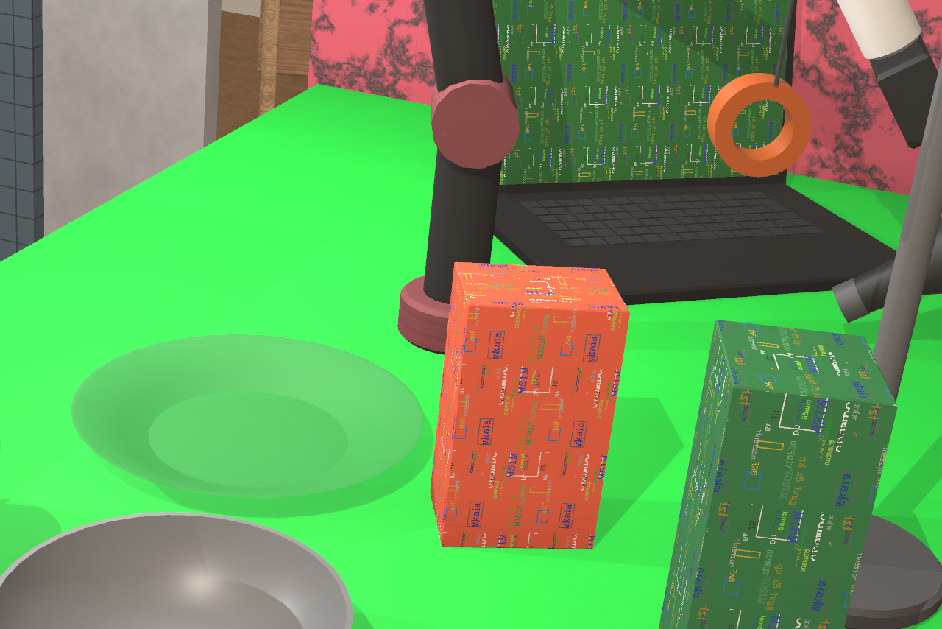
**Which one is farther, camera-wise: the plate at (x=247, y=416) or the laptop at (x=652, y=155)? Use a full sentence.**
In terms of distance to the camera, between the plate at (x=247, y=416) and the laptop at (x=652, y=155) the larger belongs to the laptop.

**depth from camera for the spot at (x=536, y=441)
Answer in centimetres. Use a full sentence.**
The estimated depth of the spot at (x=536, y=441) from the camera is 84.9 cm.

**Distance to the spot at (x=739, y=62) exceeds distance to the box at (x=526, y=405) by how much, in centimetres? Use a full sentence.**
Along the viewing axis, the spot at (x=739, y=62) lies beyond the box at (x=526, y=405) by 65.1 cm.

**Looking at this photo, what's the depth of the spot at (x=245, y=380), in centimetres? Use a full sentence.**
The camera's distance to the spot at (x=245, y=380) comes out to 102.0 cm.

**In this picture, how far from the camera is the spot at (x=262, y=191), in centimetres? Use a full sentence.**
In this image, the depth of the spot at (x=262, y=191) is roughly 139.0 cm.

**Relative to the camera, is the spot at (x=625, y=364) farther off than the spot at (x=155, y=124)? Return a boolean.**
False

